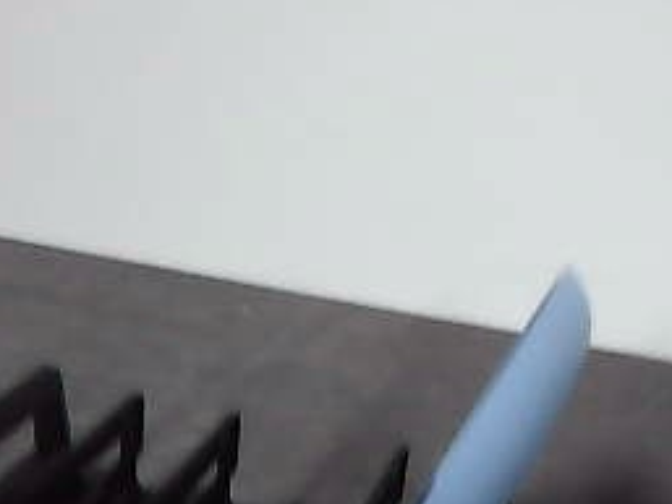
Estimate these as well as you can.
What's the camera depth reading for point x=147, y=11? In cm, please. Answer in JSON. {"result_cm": 86.6}
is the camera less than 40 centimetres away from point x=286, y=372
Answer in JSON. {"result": false}
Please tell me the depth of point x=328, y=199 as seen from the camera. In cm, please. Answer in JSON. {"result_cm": 87.1}
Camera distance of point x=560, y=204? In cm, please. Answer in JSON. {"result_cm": 81.2}
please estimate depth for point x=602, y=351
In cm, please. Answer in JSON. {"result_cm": 82.5}
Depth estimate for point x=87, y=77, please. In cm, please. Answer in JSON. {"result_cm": 89.9}
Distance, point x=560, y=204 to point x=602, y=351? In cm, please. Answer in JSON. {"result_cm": 11.0}
